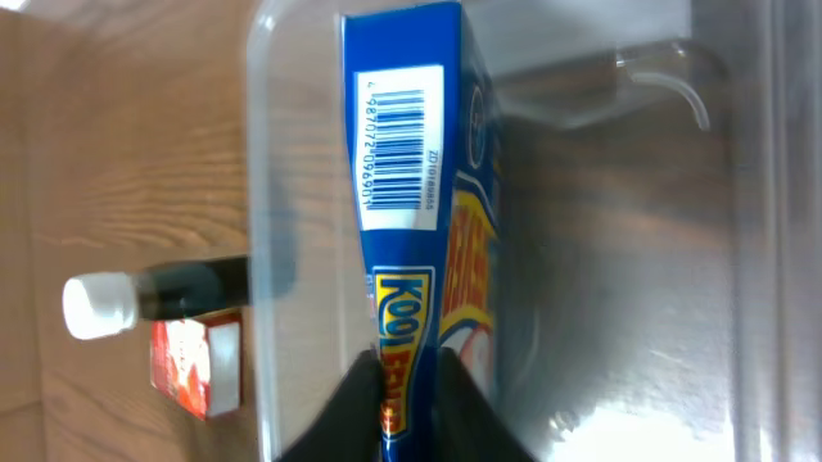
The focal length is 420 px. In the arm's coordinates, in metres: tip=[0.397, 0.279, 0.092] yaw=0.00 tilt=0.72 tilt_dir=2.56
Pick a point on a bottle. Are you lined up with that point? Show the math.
Bottle: at (184, 289)
Spot straight below the gripper: (549, 301)
Gap right in the picture ≈ -0.168 m
Gap up in the picture ≈ -0.004 m
Picture right, in the arm's axes = (cos(yaw), sin(yaw)) = (cos(0.00), sin(0.00)) = (1.000, 0.000)
Picture up, in the arm's axes = (-sin(yaw), cos(yaw)) = (0.000, 1.000)
Move = gap right * picture right + gap up * picture up = -0.168 * (1.000, 0.000) + (-0.004) * (0.000, 1.000) = (-0.168, -0.004) m
New position = tip + move = (0.397, 0.279) + (-0.168, -0.004) = (0.229, 0.275) m
Distance to move = sqrt((-0.168)^2 + (-0.004)^2) = 0.168 m
Lined up (within 0.02 m)? 0.168 >= 0.02, so no
